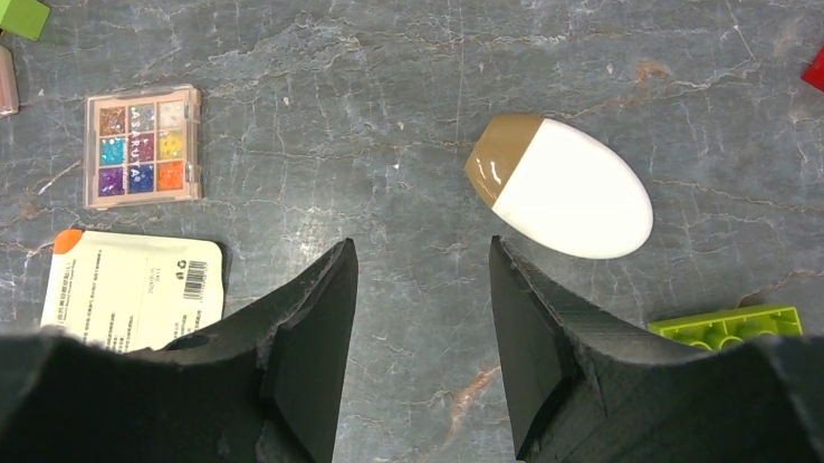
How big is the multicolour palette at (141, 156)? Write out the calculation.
Physical size ≈ 6.9 cm
Endpoints: (140, 92), (143, 202)
Size in pixels = √((143 − 140)² + (202 − 92)²) = 110 px
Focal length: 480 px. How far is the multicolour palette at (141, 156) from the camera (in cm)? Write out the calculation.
Distance = focal length × physical size / size in pixels = 480 × 6.9 / 110 = 30.1 cm
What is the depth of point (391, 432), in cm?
26.2
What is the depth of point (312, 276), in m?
0.111
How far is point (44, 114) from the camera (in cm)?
31.1
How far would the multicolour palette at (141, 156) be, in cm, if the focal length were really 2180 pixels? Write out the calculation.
Distance = focal length × physical size / size in pixels = 2180 × 6.9 / 110 = 136.7 cm
